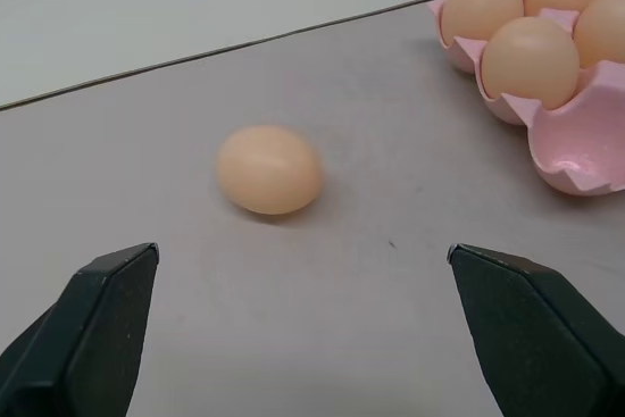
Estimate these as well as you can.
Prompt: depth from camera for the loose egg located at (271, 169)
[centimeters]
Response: Roughly 18.0 cm

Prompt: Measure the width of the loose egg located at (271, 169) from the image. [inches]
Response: Roughly 1.8 in

